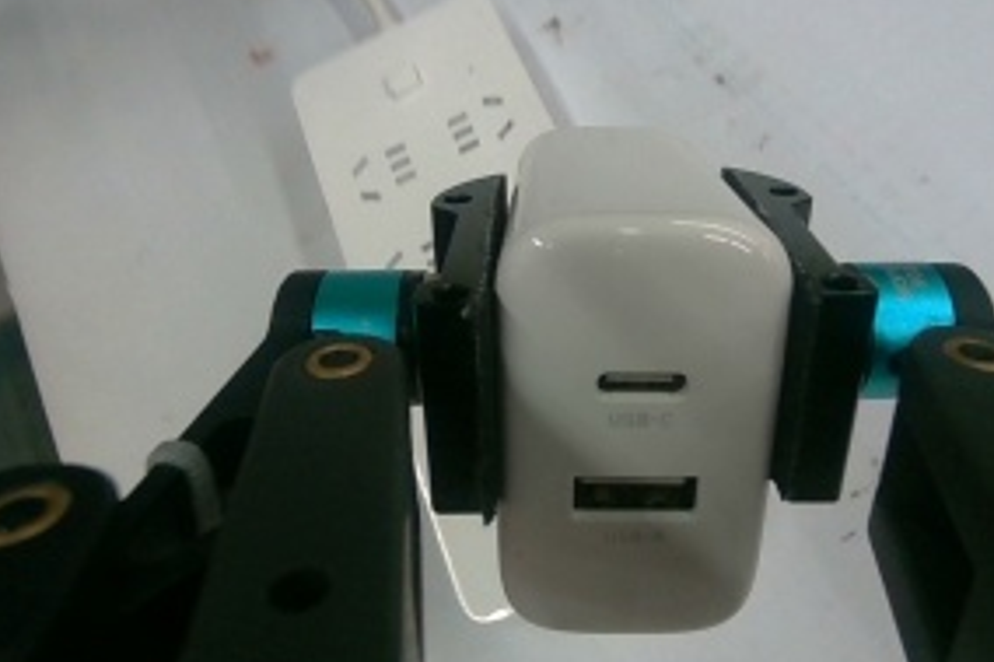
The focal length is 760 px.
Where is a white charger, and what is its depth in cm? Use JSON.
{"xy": [642, 274], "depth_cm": 7.8}
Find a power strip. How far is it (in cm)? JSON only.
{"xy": [421, 110], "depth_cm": 28.1}
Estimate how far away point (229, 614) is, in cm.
4.8
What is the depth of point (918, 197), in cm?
26.0
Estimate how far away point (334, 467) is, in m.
0.061
